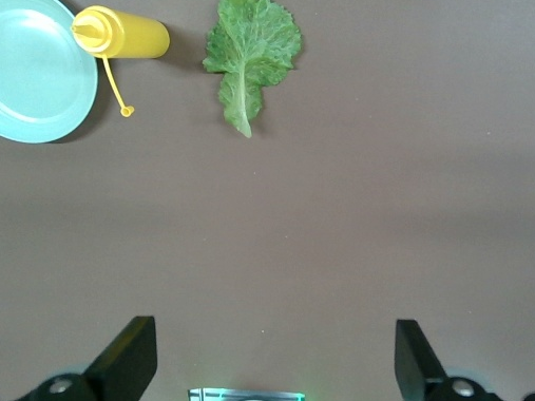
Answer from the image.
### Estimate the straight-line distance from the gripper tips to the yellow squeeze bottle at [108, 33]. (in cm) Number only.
34.1

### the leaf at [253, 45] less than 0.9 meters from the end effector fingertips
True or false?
true

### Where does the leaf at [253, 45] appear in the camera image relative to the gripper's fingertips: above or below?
above

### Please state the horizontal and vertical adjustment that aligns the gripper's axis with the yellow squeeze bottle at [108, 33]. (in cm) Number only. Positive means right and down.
(-17.3, -17.1)

